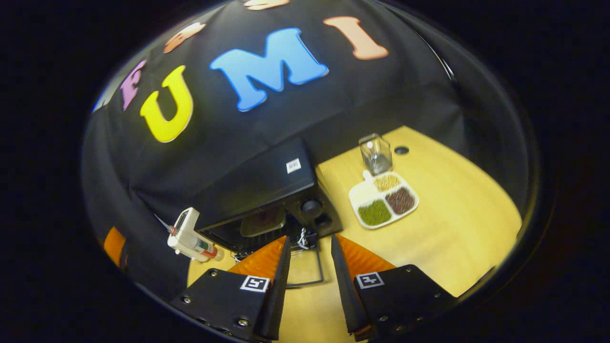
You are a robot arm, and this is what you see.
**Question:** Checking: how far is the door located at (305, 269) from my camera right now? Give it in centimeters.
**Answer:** 30.6 cm

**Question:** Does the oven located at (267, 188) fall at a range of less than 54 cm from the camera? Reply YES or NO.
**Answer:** YES

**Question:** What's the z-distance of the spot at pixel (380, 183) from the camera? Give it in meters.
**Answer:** 0.403 m

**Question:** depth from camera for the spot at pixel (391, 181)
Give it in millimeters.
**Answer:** 390 mm

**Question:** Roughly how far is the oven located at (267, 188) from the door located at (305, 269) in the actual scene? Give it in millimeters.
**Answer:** 243 mm

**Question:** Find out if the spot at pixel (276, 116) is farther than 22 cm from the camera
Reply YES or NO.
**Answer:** YES

